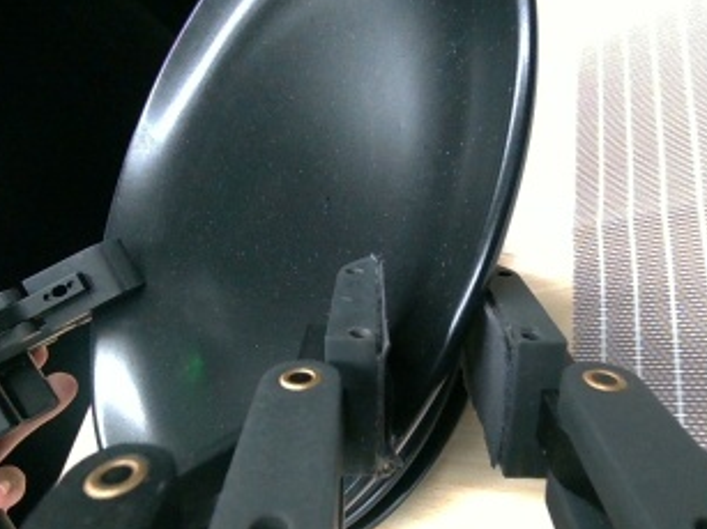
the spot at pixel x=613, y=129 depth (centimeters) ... 23
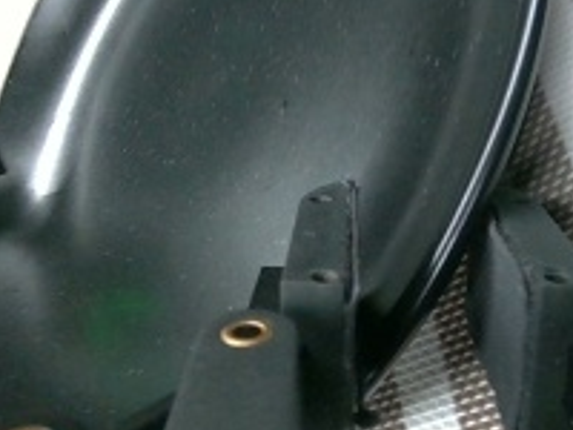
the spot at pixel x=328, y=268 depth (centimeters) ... 7
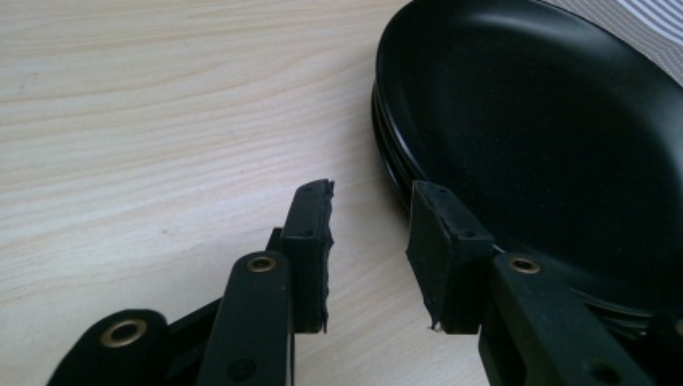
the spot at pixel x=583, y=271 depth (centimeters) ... 17
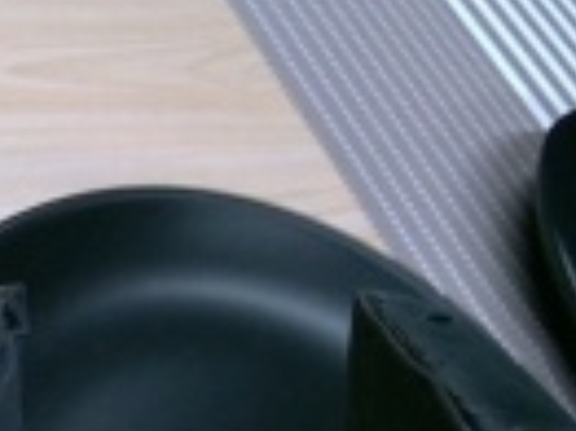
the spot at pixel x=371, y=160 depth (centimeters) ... 37
